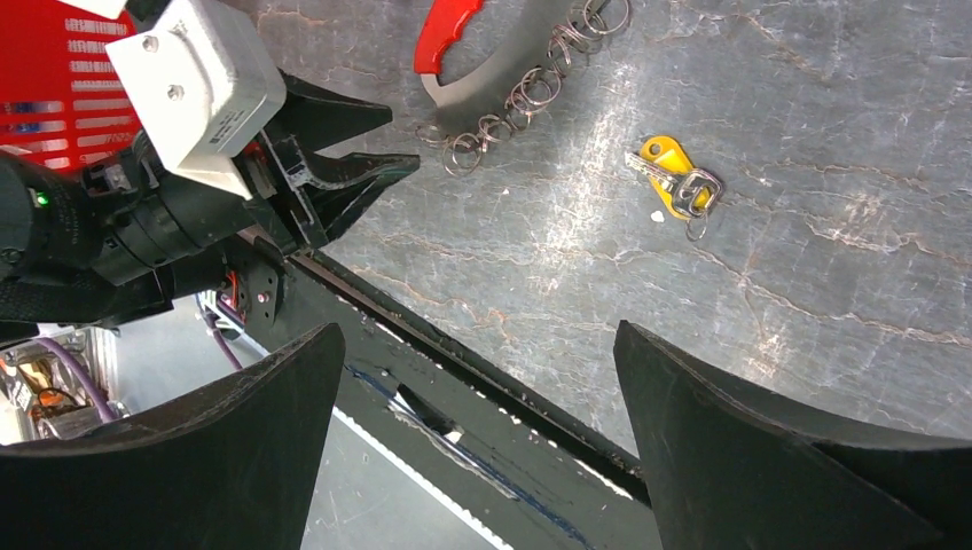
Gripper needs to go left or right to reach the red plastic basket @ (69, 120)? left
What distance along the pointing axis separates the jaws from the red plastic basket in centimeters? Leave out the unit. 26.2
